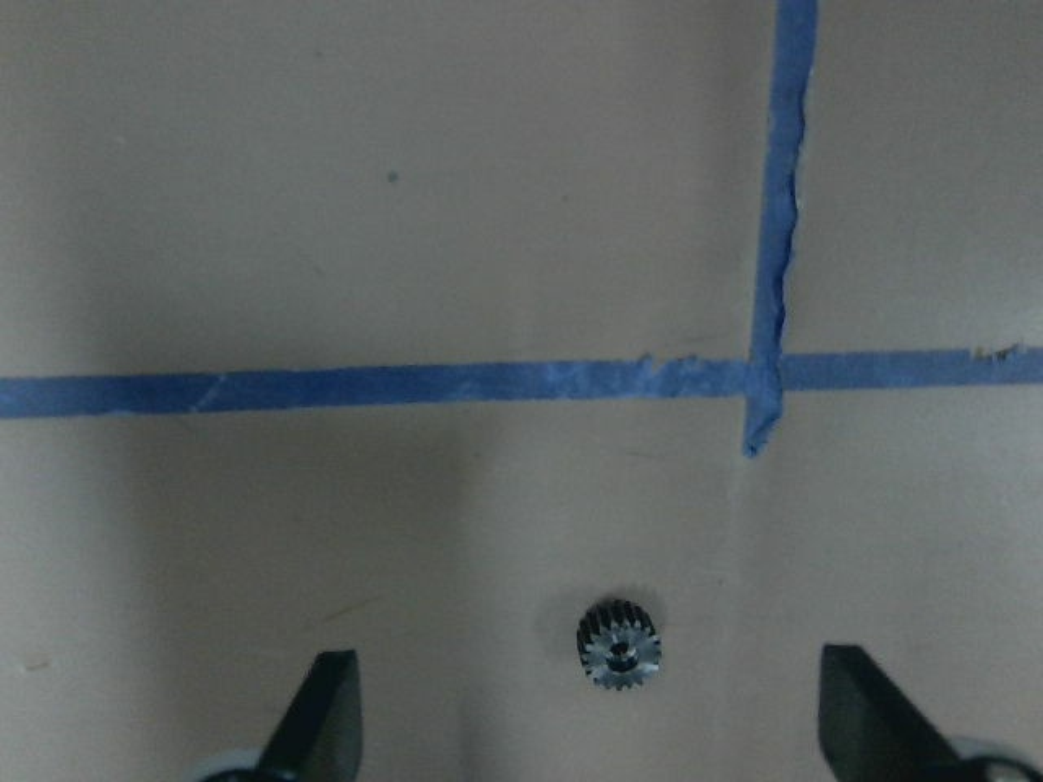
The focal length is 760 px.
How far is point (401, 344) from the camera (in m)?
0.185
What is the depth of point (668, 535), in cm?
20.3
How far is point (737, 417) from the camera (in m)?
0.196
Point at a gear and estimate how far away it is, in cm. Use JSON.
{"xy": [616, 639], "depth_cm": 20.4}
